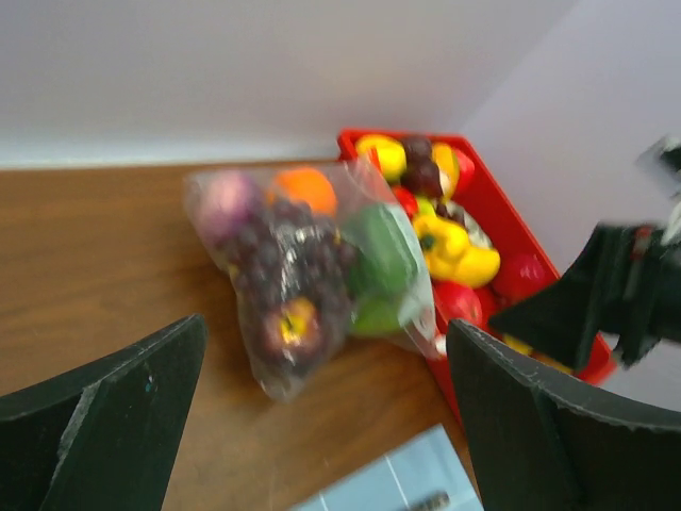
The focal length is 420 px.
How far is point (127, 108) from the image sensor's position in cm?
42.1

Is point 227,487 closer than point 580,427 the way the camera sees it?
No

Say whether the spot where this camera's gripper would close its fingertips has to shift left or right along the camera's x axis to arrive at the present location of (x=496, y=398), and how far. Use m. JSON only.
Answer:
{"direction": "right", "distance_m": 0.044}

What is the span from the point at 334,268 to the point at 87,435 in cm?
28.6

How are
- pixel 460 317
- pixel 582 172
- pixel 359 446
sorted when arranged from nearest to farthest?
pixel 359 446, pixel 460 317, pixel 582 172

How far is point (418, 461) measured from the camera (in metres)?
0.432

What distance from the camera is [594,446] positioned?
2.45 inches

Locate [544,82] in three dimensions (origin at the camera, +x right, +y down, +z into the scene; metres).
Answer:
(0.329, -0.294, 0.685)

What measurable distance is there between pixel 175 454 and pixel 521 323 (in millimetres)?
264

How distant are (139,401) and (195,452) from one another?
279mm

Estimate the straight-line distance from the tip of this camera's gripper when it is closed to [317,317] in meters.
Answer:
0.214

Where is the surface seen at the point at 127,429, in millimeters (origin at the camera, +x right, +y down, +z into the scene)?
(-51, 39, 95)

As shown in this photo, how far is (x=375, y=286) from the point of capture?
1.245 feet

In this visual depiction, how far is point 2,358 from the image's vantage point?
30.8 centimetres

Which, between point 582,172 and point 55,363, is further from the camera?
point 582,172

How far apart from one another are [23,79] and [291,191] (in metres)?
0.243

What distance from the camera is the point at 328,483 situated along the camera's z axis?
1.241 feet

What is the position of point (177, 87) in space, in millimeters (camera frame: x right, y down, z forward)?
(-178, -179, 430)

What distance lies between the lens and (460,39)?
57.8cm

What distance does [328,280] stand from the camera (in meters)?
0.362

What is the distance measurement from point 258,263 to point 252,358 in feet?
0.270

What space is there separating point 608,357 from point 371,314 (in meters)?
0.401

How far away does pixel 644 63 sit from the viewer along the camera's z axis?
58.4 cm

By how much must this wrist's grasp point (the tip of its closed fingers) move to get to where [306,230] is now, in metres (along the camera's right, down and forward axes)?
(-0.026, -0.049, 0.205)

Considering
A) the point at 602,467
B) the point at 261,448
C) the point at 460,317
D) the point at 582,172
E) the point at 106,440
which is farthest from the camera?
the point at 582,172

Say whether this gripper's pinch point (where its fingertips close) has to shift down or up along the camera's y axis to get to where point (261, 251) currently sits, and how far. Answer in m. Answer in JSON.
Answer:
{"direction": "up", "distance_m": 0.030}

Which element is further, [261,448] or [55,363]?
[261,448]
